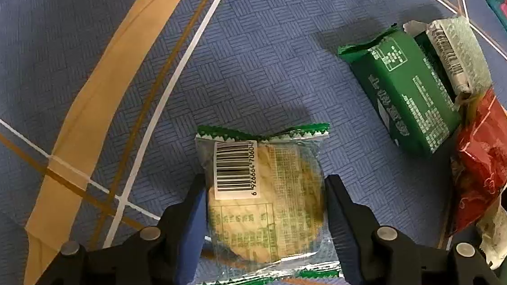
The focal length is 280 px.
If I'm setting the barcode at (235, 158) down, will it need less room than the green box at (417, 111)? Yes.
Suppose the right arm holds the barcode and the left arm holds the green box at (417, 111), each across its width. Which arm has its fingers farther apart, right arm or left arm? Left arm.
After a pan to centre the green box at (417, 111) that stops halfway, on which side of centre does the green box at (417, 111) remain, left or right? Right.
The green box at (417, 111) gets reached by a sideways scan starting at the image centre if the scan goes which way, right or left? Right.
